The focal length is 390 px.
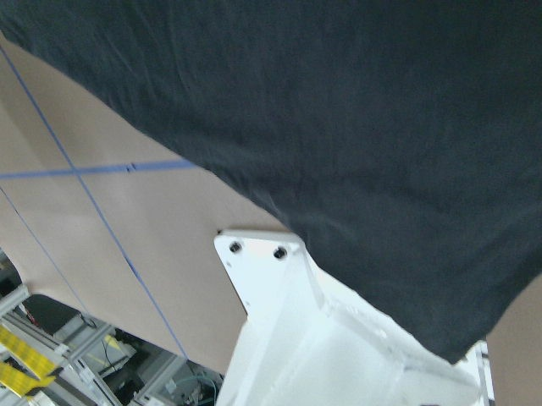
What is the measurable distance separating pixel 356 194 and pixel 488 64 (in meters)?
0.125

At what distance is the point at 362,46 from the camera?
0.234 m

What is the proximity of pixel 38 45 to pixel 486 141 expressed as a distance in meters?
0.450

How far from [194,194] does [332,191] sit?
0.582 ft

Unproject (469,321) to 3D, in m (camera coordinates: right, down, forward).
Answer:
(0.145, 0.088, 0.287)

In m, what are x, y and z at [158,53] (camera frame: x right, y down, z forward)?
(-0.097, -0.127, 0.335)

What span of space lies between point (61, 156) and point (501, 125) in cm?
55.4

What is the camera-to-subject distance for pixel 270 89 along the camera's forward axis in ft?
0.947

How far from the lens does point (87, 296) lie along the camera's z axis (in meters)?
0.884

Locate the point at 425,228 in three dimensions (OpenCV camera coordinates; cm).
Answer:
(10.8, 1.9, 27.6)

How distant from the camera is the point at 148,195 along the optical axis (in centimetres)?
48.3

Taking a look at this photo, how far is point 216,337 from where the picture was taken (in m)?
0.602

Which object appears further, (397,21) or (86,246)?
(86,246)

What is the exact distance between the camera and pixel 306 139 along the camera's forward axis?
0.295 m

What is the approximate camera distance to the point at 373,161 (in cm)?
27.3

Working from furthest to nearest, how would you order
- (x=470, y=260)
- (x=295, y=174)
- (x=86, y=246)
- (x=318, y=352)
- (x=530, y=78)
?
(x=86, y=246)
(x=318, y=352)
(x=295, y=174)
(x=470, y=260)
(x=530, y=78)

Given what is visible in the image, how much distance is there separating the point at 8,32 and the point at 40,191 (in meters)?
0.325

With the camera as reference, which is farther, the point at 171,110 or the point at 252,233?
the point at 252,233

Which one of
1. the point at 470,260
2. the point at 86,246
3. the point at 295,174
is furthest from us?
the point at 86,246

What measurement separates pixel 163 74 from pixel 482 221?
280mm

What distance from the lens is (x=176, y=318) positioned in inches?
25.68

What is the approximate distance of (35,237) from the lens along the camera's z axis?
0.865m
